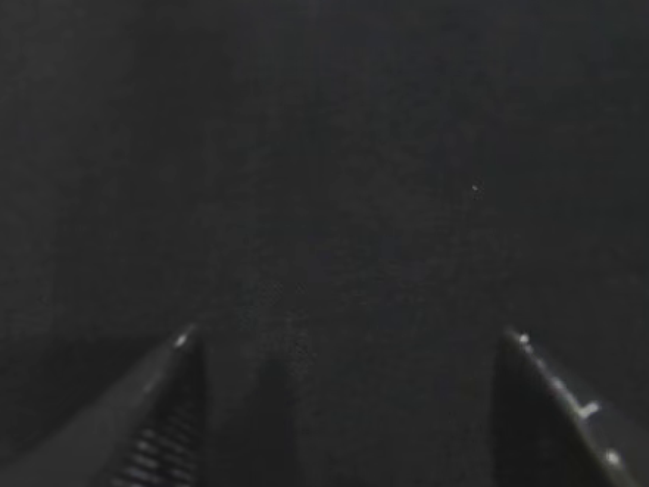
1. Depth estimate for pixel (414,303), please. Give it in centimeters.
29.8 centimeters
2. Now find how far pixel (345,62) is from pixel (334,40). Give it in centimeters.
1.6 centimeters
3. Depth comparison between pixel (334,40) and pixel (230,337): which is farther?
Pixel (334,40)
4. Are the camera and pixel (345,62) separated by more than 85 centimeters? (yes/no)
No
